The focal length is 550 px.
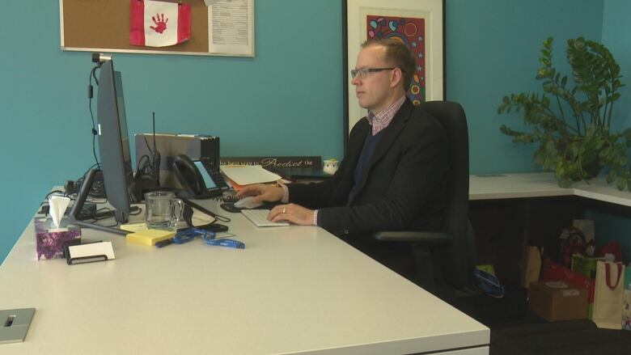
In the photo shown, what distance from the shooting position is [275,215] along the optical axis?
5.55 feet

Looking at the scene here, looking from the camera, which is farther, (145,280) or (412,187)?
(412,187)

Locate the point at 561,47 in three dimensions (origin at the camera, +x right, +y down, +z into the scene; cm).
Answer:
(149, -79, 332)

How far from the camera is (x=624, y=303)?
2.76 m

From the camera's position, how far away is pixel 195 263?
4.08 feet

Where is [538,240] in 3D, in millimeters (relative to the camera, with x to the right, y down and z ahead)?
(1273, 360, 3145)

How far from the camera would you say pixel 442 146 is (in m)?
1.83

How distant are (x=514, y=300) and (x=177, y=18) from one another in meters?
2.28

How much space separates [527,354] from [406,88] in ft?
4.38

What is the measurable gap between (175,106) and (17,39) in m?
0.75

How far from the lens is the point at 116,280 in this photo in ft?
3.65

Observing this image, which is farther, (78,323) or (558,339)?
(558,339)

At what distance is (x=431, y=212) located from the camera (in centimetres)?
188

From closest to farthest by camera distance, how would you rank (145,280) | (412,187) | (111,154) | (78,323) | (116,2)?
(78,323), (145,280), (111,154), (412,187), (116,2)

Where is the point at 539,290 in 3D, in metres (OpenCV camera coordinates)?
(1.20, 0.61, 2.94)

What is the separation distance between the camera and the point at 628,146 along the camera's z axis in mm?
2930

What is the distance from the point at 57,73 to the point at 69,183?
67 centimetres

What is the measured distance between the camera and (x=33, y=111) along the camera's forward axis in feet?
8.35

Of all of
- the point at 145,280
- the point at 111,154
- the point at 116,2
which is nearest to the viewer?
the point at 145,280

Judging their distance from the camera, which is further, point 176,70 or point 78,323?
point 176,70

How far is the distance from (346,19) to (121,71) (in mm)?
1169

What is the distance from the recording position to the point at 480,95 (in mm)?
3203

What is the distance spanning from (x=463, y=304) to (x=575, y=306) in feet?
1.90
